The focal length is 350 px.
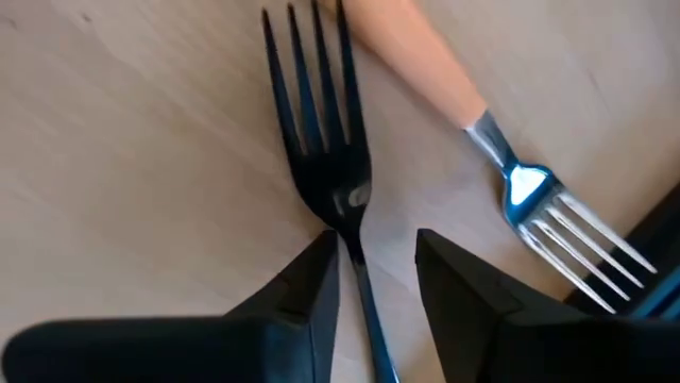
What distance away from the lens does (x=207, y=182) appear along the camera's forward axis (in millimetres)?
96

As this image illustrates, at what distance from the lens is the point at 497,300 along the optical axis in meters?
0.064

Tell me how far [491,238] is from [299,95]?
84 millimetres

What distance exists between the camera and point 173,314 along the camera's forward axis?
4.06 inches

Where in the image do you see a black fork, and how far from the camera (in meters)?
(318, 138), 0.099 meters

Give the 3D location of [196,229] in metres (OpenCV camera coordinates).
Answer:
(-0.041, 0.012, 0.099)

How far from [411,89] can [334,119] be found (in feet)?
0.084

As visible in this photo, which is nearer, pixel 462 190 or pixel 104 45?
pixel 104 45

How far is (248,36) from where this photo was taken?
8.9 centimetres

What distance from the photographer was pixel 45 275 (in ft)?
0.302

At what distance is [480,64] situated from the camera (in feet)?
0.347

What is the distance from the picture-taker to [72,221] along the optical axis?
0.091 meters

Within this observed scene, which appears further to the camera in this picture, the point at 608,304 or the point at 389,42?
the point at 608,304

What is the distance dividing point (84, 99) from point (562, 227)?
0.156 metres

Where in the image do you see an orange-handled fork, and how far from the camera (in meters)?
[426, 64], 0.096 meters

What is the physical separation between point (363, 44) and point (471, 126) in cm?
4.1

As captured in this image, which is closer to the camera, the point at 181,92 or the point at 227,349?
the point at 227,349

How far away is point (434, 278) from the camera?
0.087 m

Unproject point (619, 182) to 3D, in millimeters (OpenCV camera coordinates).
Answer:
(108, -2, 131)
